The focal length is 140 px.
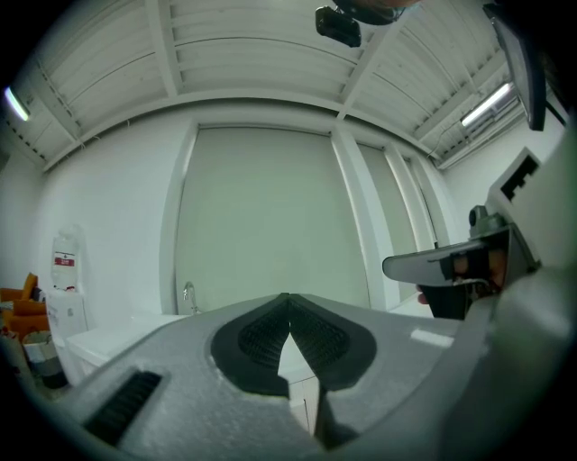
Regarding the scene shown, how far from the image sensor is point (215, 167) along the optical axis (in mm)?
1028

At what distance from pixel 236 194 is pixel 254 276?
2.103 ft

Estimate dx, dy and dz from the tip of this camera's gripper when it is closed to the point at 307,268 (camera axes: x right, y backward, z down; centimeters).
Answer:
(13.1, -88.0, 24.8)

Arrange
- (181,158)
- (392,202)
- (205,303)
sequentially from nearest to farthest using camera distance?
(205,303) → (181,158) → (392,202)

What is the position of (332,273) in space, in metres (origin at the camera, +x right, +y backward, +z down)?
(0.342, -1.030, 0.357)

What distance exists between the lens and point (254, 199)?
3.396 ft

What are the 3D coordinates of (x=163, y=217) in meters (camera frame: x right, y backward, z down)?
(-0.813, -0.695, -0.073)

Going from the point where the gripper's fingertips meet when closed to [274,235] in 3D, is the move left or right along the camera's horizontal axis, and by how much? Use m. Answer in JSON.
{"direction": "left", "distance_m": 0.117}

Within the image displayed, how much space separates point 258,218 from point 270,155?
25.75 inches

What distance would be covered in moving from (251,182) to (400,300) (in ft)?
6.23

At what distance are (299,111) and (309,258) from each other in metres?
1.60

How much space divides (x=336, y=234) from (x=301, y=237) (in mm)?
326

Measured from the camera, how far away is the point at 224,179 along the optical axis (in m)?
1.02

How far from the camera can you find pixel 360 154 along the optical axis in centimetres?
132.7

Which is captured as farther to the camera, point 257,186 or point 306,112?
point 306,112

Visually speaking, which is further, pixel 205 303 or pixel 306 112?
pixel 306 112

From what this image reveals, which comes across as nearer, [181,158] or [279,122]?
[181,158]

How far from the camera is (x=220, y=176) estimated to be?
1.02 meters

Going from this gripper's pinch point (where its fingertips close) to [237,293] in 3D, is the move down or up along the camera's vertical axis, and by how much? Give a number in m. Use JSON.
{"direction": "down", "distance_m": 0.377}

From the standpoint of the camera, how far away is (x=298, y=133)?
4.543ft

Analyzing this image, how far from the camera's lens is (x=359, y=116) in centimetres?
136.9

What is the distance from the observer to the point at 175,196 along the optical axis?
825 mm

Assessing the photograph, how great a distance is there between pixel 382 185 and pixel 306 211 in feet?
4.01

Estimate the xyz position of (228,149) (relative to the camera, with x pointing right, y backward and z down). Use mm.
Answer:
(-566, -1104, -737)

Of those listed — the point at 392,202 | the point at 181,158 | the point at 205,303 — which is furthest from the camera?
the point at 392,202

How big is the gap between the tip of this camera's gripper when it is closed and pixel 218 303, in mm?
931

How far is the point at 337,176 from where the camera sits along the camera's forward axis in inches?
52.51
